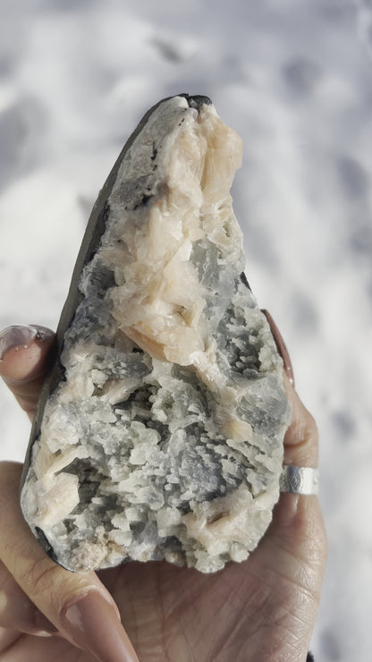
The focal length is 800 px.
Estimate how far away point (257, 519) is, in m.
0.216
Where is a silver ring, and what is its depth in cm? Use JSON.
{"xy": [300, 479], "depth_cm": 26.4}
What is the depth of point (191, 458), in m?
0.213
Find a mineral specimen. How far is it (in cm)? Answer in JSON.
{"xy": [160, 367], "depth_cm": 20.5}
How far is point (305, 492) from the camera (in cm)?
26.3
